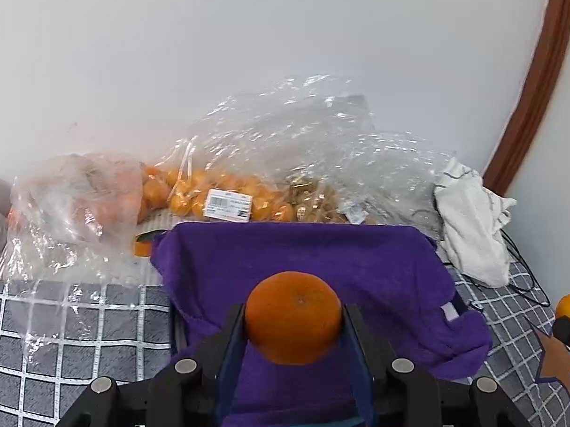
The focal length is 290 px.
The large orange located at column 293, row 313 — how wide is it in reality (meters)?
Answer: Around 0.037 m across.
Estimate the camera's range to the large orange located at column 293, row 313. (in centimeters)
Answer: 10.5 cm or so.
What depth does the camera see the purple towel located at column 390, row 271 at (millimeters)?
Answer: Maybe 366 mm.
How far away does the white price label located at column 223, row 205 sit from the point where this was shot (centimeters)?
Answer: Around 35.8 cm.
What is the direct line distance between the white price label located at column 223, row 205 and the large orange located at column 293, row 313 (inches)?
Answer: About 10.9 in, straight-line.
